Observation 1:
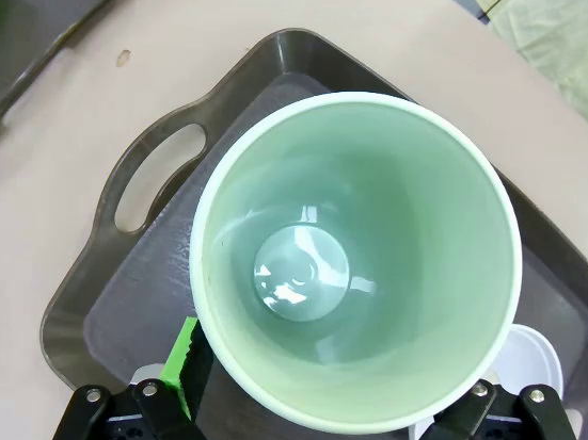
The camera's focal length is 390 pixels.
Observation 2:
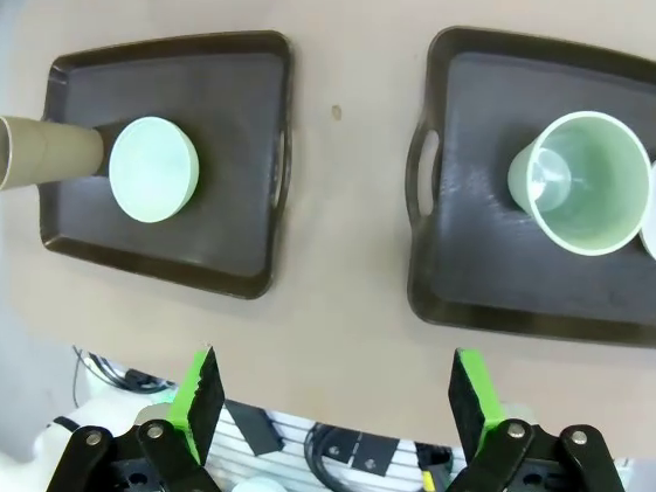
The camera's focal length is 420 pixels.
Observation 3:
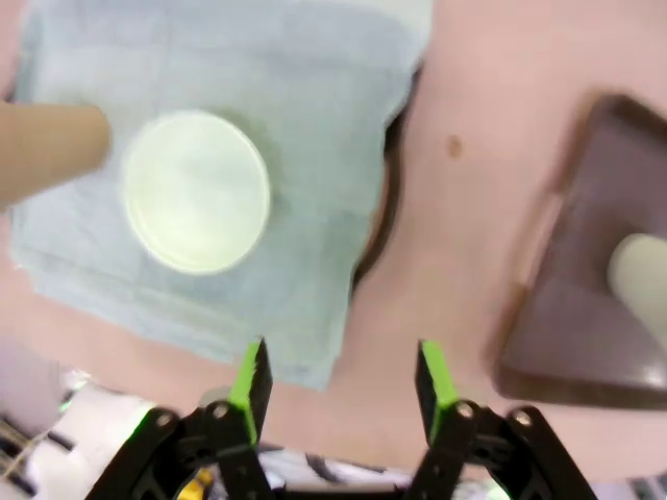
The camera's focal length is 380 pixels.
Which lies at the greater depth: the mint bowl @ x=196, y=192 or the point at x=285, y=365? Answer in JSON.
{"value": "point at x=285, y=365"}
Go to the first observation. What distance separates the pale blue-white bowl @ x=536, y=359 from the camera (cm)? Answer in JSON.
{"value_cm": 21.5}
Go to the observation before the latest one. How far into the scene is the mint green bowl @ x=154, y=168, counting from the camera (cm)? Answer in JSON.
{"value_cm": 45.0}
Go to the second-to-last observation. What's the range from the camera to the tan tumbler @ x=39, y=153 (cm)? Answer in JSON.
{"value_cm": 37.9}
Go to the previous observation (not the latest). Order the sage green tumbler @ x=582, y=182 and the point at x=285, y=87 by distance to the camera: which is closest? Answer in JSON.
{"value": "sage green tumbler @ x=582, y=182"}
